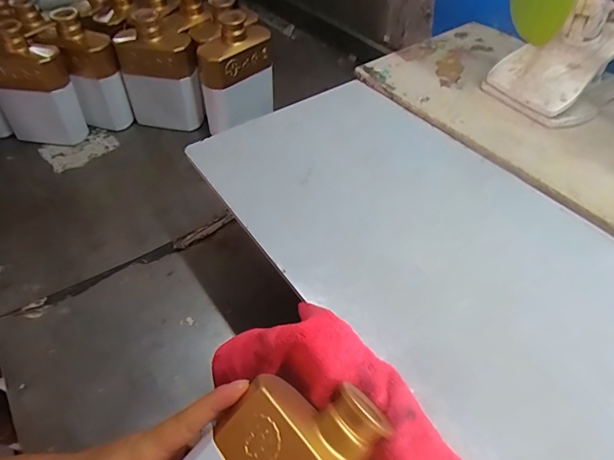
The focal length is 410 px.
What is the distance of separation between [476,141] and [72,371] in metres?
0.46

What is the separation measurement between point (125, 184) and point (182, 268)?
0.19m

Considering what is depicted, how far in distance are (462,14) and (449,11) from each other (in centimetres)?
2.0

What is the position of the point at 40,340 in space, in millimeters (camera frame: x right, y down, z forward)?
(-281, 116, 397)

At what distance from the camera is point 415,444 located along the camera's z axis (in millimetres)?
224

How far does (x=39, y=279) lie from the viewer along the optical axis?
17.84 inches

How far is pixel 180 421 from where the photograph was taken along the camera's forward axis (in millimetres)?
238

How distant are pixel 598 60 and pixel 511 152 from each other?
0.12m

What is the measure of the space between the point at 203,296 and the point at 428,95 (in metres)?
0.33

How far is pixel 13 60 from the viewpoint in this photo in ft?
1.84

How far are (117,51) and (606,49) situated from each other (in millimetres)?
597

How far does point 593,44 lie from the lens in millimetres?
429

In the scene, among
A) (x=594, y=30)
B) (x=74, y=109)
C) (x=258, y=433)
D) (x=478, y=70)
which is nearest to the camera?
(x=258, y=433)

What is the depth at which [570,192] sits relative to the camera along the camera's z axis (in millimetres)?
378

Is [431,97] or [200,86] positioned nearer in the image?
[431,97]

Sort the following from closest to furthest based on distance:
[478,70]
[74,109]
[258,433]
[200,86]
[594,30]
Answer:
[258,433] → [594,30] → [478,70] → [200,86] → [74,109]

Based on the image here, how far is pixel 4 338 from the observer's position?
39.0cm

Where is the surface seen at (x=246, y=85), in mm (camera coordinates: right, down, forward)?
(-88, -208, 583)

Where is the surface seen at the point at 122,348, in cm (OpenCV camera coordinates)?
(-19.3, 12.4, 40.2)

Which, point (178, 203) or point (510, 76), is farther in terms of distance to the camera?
point (178, 203)

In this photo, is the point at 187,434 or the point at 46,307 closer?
the point at 187,434

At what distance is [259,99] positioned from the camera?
609 millimetres

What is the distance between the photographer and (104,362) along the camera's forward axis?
1.281ft
